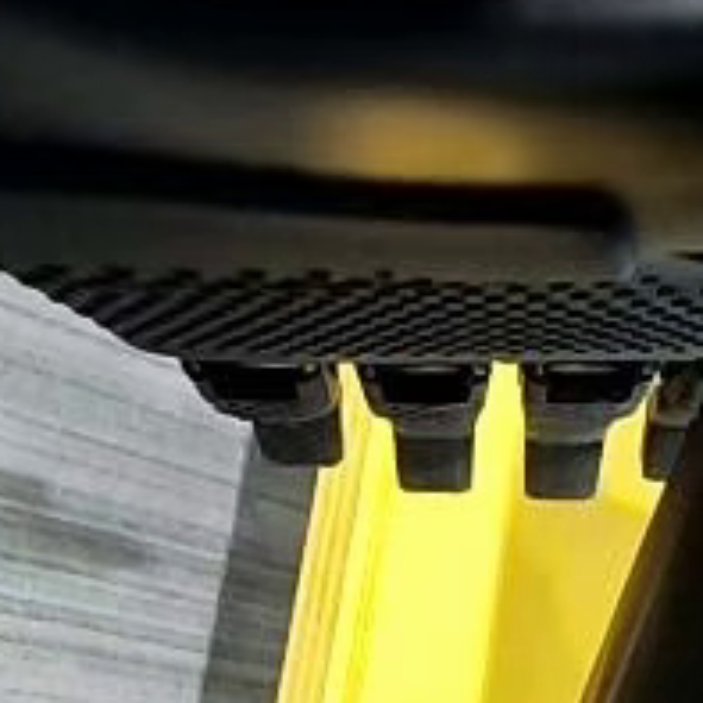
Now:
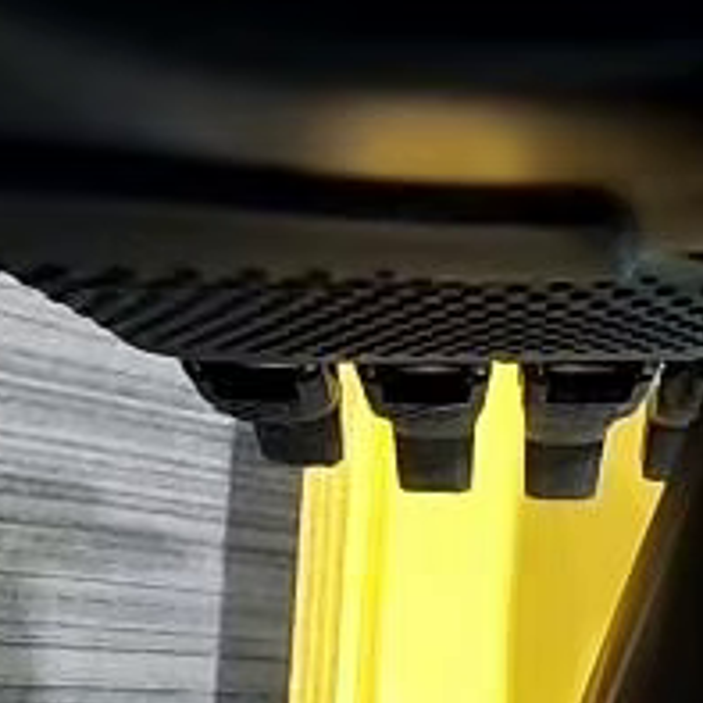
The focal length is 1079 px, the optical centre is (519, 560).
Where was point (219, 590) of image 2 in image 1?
out of view
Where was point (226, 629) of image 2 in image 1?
out of view
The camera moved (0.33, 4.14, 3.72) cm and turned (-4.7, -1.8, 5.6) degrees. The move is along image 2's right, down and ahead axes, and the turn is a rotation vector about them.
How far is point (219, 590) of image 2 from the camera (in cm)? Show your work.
Match in image 1: out of view, so can't triangulate
Depth ~ 65.2 cm
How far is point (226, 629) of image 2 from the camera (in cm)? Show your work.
Match in image 1: out of view, so can't triangulate
Depth ~ 65.5 cm
